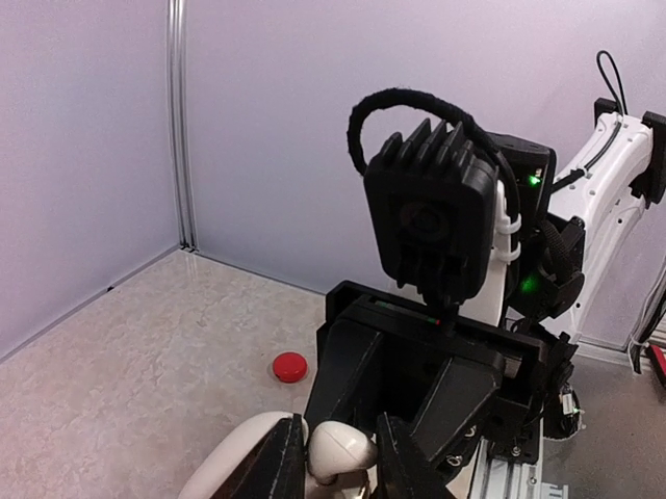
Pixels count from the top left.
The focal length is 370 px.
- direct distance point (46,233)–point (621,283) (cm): 103.0
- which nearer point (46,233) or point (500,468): point (500,468)
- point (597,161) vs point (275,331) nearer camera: point (597,161)
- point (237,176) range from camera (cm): 75.3
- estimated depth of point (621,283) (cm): 51.0
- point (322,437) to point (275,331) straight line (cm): 51.6
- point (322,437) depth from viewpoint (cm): 8.6
